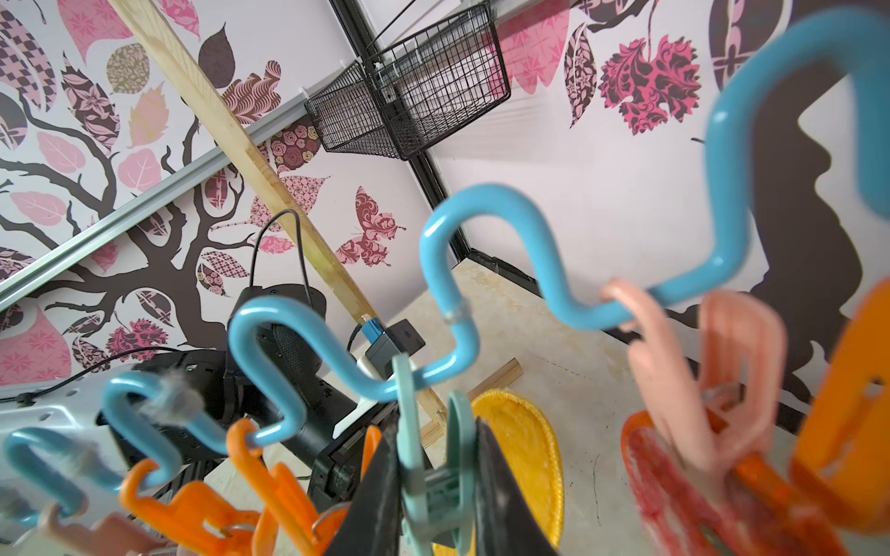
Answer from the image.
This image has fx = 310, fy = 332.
1. you're the gripper. is the teal clothespin at (437, 491) less than 3 cm from your fingertips? (Y/N)
Y
